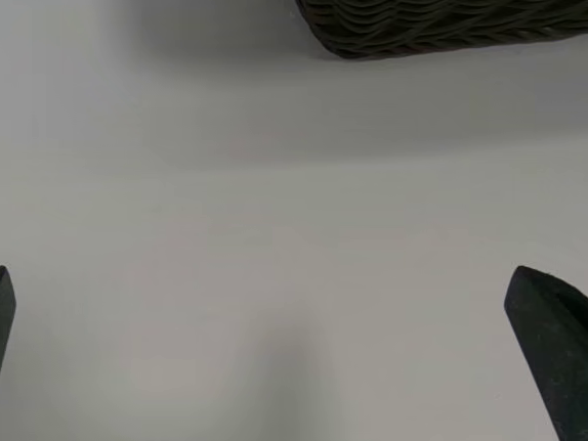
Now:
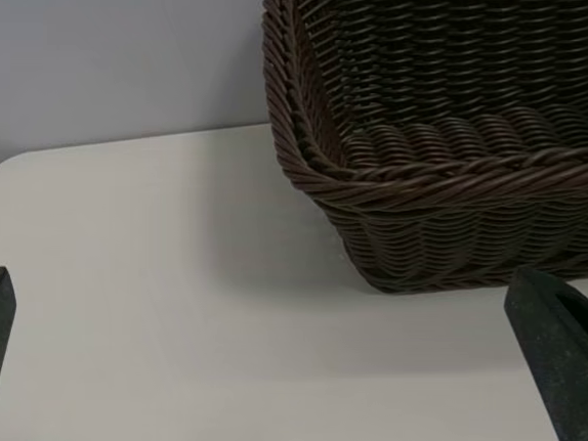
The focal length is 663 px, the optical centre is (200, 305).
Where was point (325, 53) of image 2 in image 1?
out of view
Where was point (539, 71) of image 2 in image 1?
out of view
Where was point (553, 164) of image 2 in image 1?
out of view
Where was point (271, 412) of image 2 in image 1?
[207, 210]
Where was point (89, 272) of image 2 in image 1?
out of view
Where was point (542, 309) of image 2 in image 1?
on the gripper
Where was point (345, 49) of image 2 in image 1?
out of view
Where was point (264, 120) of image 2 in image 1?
out of view
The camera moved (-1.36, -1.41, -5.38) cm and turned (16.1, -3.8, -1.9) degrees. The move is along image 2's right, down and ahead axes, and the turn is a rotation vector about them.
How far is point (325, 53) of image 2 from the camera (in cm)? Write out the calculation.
Same point in image 1: out of view, so can't triangulate
Depth by eye ~ 37.5 cm
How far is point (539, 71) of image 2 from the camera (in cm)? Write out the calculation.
Same point in image 1: out of view, so can't triangulate
Depth by eye ~ 38.4 cm
